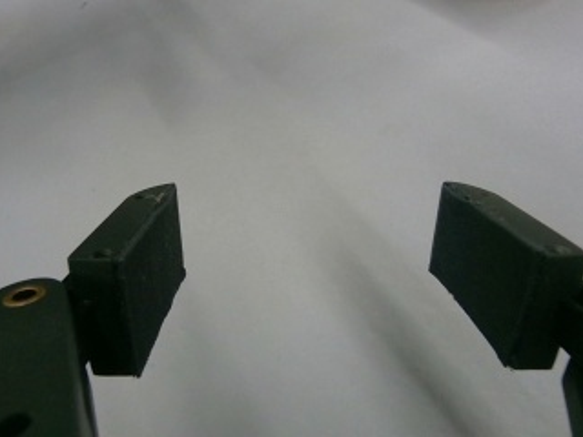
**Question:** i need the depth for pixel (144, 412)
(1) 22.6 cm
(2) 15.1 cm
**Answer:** 2

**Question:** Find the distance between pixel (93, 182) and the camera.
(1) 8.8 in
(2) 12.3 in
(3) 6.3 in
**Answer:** 1

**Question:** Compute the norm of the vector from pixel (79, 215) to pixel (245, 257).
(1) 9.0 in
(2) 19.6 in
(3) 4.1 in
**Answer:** 3

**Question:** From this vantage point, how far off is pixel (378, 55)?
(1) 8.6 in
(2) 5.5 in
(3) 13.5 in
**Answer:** 1

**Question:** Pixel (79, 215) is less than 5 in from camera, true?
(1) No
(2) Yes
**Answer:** 1

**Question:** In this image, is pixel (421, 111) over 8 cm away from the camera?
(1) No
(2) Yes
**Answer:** 2

